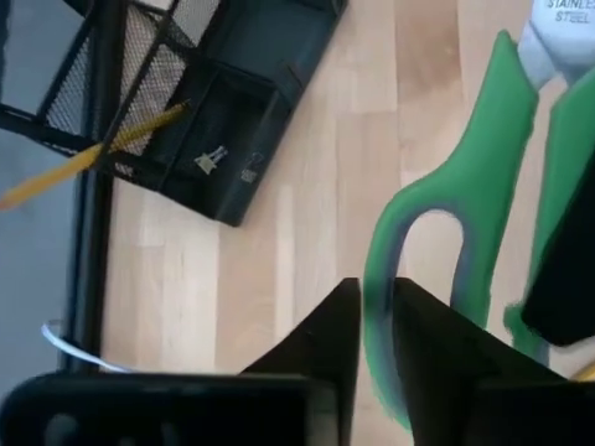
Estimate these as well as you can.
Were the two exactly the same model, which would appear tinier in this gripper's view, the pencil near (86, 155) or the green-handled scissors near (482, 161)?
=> the pencil
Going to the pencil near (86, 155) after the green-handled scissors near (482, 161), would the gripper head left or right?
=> left
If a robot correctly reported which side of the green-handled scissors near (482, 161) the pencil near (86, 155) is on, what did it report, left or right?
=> left
